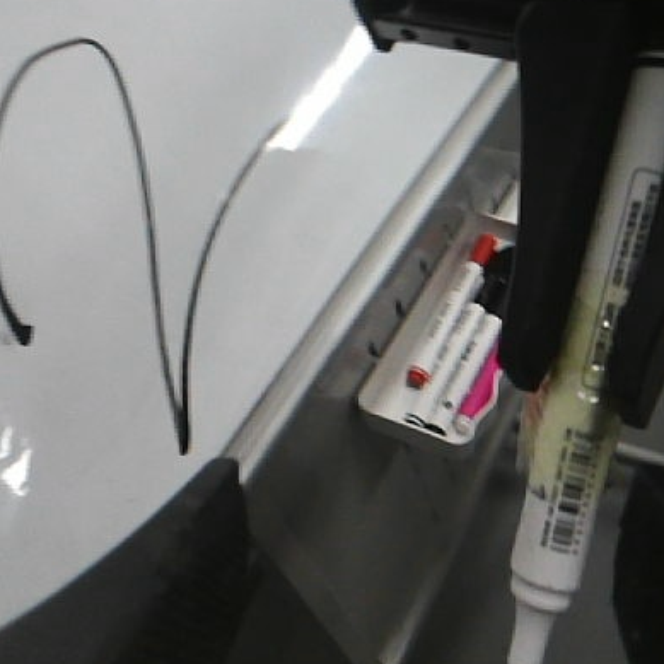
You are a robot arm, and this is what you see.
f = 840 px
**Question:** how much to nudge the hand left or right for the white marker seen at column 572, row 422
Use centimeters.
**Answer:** right by 2.7 centimeters

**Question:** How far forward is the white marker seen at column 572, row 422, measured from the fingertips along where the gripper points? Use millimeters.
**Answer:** 44 millimeters

